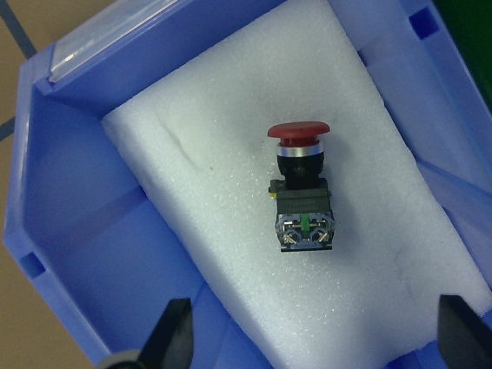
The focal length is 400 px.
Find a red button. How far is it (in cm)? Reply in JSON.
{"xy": [296, 134], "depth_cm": 23.6}
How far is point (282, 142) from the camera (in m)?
0.24
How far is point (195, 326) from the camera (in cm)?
24.8
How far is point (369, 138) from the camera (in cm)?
26.4
